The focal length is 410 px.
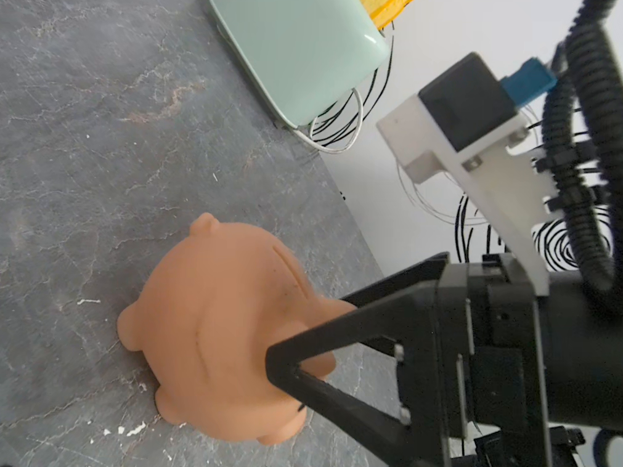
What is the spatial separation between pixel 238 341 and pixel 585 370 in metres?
0.131

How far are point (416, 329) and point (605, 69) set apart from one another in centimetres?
8.9

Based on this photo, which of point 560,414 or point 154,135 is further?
point 154,135

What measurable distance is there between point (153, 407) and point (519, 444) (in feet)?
0.585

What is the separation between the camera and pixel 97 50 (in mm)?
327

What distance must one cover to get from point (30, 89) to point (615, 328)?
0.326m

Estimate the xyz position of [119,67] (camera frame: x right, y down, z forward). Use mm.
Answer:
(-173, -141, 345)

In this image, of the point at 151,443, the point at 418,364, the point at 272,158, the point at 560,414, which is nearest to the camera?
the point at 418,364

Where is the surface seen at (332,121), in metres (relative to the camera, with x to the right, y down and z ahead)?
(0.026, -0.180, 0.741)

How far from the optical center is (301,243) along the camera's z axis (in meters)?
0.505

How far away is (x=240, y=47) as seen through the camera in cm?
55.6

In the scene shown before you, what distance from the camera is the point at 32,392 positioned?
0.173 m

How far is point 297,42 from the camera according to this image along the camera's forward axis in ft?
1.783

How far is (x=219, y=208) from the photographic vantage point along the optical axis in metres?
0.384

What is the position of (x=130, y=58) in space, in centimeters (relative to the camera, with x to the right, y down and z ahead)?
(-17.3, -15.7, 36.6)

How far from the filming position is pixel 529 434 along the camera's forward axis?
15.9 centimetres

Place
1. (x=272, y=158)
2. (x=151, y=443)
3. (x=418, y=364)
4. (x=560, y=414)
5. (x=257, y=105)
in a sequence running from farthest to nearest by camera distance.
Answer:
(x=257, y=105)
(x=272, y=158)
(x=151, y=443)
(x=560, y=414)
(x=418, y=364)

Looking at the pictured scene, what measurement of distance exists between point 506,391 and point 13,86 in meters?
0.304

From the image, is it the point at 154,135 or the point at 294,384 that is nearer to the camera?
the point at 294,384

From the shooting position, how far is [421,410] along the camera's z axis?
6.15 inches

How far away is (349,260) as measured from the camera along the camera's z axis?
610 mm

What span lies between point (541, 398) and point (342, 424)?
0.225 ft

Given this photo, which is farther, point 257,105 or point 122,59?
point 257,105
